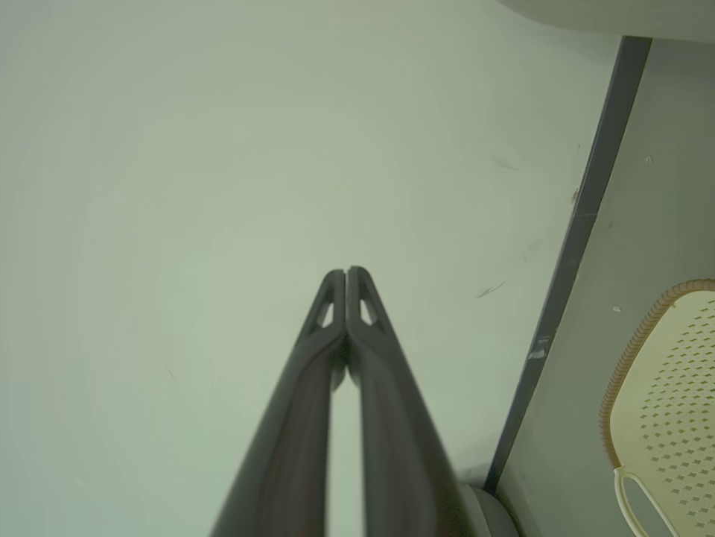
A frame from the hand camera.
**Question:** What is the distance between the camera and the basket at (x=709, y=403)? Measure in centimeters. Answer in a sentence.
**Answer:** The basket at (x=709, y=403) lies at roughly 46.0 cm from the camera.

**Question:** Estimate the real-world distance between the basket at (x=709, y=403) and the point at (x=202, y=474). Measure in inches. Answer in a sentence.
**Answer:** The point at (x=202, y=474) lies at a distance from the basket at (x=709, y=403) of about 41.0 in.

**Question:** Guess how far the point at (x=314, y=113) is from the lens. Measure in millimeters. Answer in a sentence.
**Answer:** From the lens, the point at (x=314, y=113) is about 478 mm away.

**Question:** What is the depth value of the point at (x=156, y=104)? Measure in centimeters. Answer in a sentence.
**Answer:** The point at (x=156, y=104) sits 43.2 cm from the camera.

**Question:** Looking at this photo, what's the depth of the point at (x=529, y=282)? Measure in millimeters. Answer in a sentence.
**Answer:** Looking through the camera, the point at (x=529, y=282) is about 724 mm away.

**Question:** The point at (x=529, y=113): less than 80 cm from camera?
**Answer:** Yes

